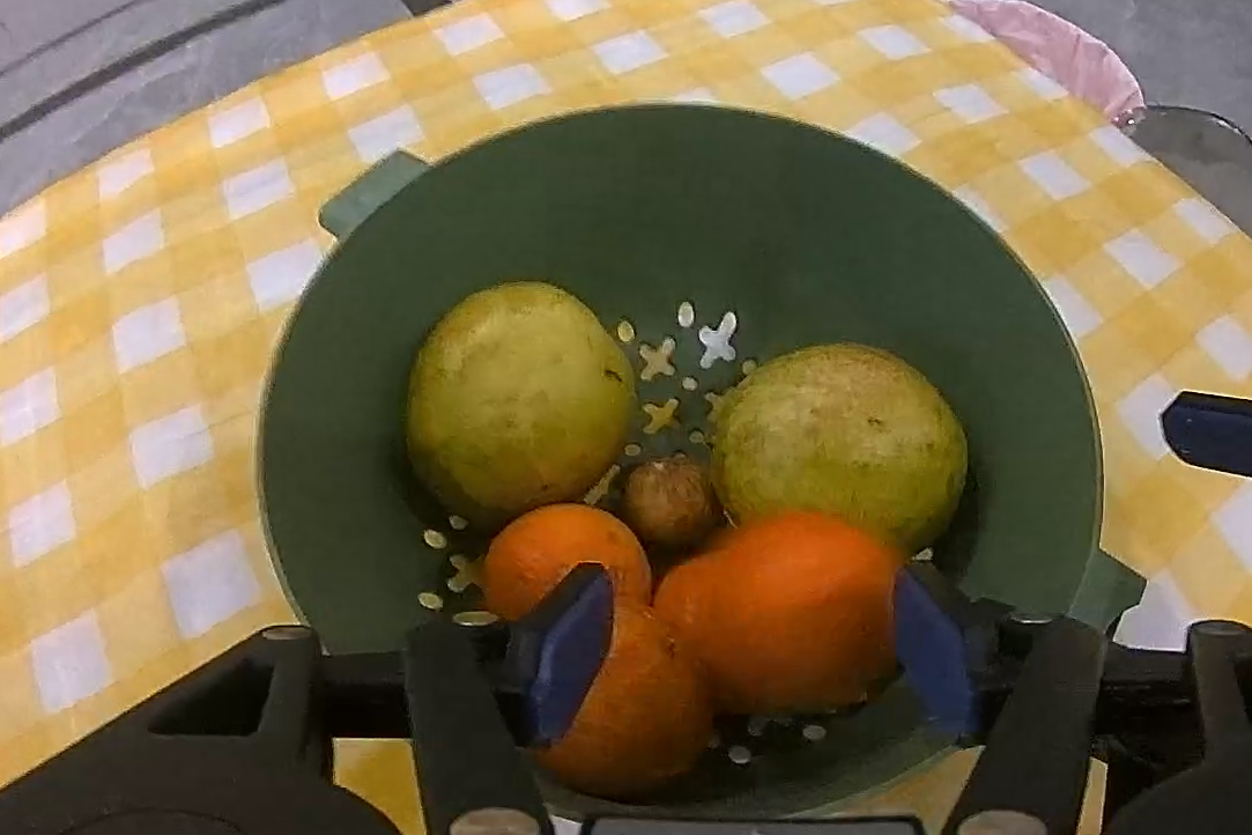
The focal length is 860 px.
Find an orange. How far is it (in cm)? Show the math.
Location: (532, 555)
Opposite edges: (482, 567), (643, 551)
Apparent size = √((643 - 482)² + (567 - 551)²) = 162 px
Real size ≈ 4.1 cm
Depth = focal length · real size / apparent size = 860 · 4.1 / 162 = 21.8 cm
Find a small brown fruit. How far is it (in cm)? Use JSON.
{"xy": [667, 503], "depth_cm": 23.1}
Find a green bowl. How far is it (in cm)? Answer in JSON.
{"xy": [674, 216], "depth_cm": 26.2}
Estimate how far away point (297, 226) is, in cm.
30.5
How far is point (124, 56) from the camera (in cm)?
101.8
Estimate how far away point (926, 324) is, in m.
0.246
